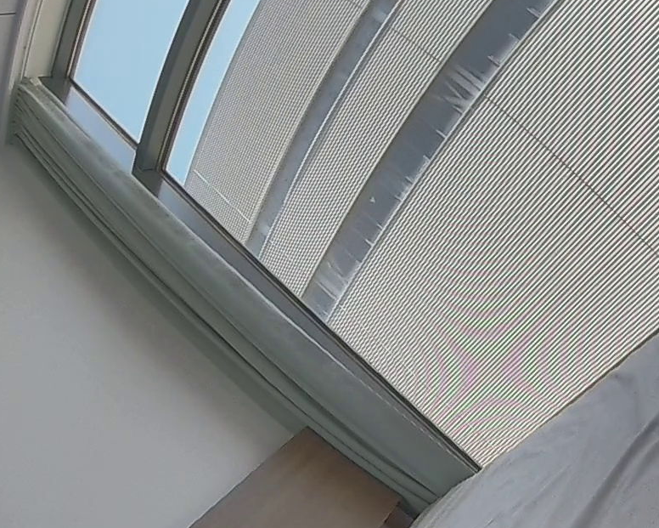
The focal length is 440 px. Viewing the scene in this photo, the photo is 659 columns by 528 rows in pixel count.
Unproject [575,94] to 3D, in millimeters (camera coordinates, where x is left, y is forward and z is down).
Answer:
(-516, 916, -417)

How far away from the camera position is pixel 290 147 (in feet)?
4.656

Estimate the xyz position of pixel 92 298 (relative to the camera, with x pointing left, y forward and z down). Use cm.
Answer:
(85.3, 159.3, 7.8)

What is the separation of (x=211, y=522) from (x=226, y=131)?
3.978 feet

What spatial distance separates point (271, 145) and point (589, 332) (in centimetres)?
109.0

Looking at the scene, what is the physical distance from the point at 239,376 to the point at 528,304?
973 mm

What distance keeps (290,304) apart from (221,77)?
2.629ft

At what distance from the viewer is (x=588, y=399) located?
781mm

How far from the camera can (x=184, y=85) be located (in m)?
1.646

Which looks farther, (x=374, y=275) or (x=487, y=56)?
(x=374, y=275)

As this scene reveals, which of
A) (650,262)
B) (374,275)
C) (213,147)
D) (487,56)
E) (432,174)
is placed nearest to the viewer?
(650,262)

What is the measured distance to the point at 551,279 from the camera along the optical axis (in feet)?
3.259

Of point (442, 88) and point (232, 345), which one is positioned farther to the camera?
point (232, 345)

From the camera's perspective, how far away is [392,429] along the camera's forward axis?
120.1cm

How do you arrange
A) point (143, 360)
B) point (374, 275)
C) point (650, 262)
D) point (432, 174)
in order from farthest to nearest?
point (143, 360)
point (374, 275)
point (432, 174)
point (650, 262)

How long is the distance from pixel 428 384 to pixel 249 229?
0.804 metres

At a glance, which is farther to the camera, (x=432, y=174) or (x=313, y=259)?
(x=313, y=259)

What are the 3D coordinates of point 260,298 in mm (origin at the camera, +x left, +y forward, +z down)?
(212, 1401, 101)

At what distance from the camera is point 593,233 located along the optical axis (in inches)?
36.28

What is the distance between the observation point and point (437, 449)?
1157mm

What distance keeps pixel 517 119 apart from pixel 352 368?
84.1 centimetres

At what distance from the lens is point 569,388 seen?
986 mm

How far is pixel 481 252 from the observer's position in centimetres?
109.9
